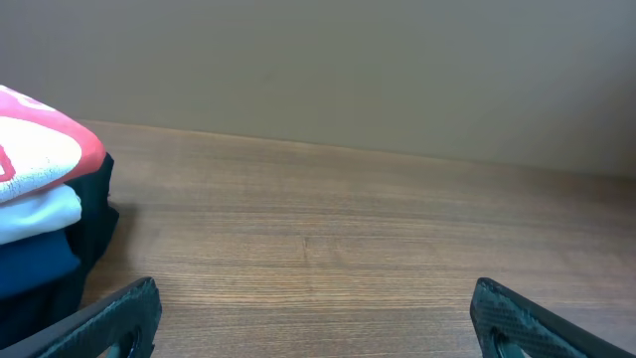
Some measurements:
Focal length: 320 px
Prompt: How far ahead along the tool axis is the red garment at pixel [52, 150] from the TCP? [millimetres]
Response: I'd say 110 mm.

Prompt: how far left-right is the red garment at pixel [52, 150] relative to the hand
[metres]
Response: Something like 0.161 m to the left.

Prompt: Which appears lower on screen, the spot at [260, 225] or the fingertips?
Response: In the photo, the fingertips appear lower than the spot at [260, 225].

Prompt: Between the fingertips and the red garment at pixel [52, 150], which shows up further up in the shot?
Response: The red garment at pixel [52, 150] is further up in the shot.

